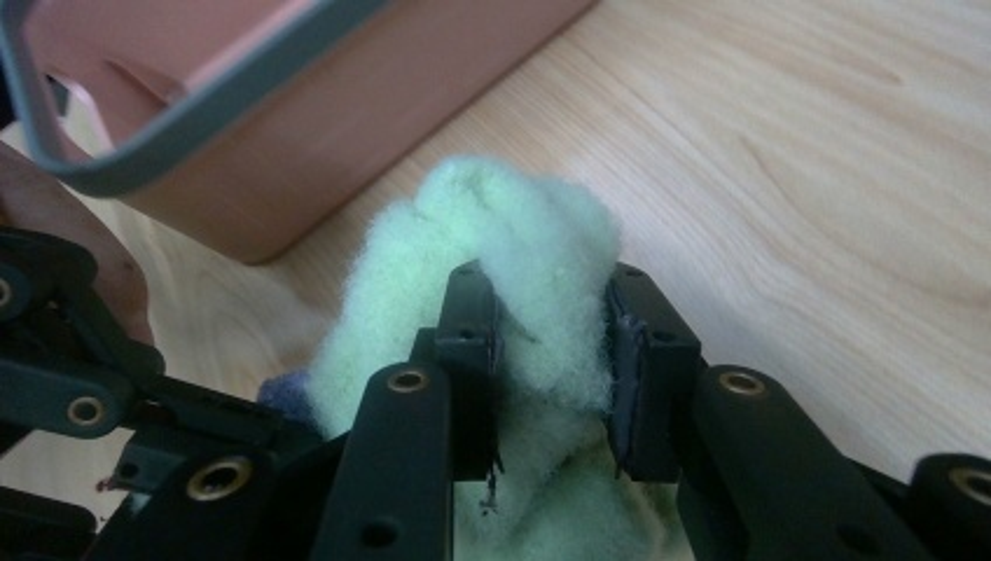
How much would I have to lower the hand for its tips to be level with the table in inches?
3.2 in
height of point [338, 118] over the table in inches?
1.8 in
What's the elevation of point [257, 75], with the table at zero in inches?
3.3 in
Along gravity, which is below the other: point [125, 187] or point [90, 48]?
point [90, 48]
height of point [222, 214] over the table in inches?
1.6 in
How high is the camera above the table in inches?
7.2 in
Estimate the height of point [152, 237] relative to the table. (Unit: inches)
0.0 in
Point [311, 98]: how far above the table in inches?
2.4 in
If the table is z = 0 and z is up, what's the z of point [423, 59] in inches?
1.6 in
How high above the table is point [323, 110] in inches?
2.1 in
